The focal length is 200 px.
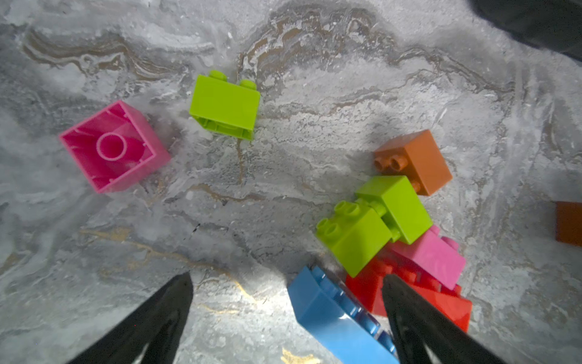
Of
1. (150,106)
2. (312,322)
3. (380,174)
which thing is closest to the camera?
(312,322)

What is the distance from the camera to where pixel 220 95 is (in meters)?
0.101

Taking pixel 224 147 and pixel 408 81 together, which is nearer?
pixel 224 147

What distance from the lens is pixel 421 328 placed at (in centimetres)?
7.3

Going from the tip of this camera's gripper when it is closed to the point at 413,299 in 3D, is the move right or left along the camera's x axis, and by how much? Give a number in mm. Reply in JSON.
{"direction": "right", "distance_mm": 48}

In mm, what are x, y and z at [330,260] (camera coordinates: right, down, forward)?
(30, 57, 140)

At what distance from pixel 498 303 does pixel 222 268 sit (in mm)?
214

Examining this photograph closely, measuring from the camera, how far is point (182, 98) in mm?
128

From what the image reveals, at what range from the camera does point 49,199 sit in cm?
11.6

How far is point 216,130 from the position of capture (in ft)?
0.426

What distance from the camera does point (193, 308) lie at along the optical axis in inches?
4.94

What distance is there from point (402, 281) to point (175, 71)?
163 mm

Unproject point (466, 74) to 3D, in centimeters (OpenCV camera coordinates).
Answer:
(14.5, -7.4, 16.3)

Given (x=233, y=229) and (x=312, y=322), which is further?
(x=233, y=229)

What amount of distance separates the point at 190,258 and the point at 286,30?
0.507 feet

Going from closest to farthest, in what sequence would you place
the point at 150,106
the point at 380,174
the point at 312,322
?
the point at 312,322, the point at 150,106, the point at 380,174

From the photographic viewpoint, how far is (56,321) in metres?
0.114

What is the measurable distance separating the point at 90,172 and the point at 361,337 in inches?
6.24

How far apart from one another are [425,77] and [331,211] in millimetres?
122

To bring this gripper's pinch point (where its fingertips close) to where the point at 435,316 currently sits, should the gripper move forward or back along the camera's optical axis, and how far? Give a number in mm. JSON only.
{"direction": "back", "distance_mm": 27}

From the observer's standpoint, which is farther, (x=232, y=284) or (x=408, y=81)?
(x=408, y=81)

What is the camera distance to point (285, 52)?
0.140m

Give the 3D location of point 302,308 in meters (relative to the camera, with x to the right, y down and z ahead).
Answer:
(0.008, 0.068, 0.108)

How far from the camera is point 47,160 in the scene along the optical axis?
0.116 m

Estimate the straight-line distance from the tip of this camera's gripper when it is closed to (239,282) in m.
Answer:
0.049

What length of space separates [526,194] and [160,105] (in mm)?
285

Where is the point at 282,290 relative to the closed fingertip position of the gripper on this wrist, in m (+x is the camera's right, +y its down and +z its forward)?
(-0.003, 0.022, 0.039)
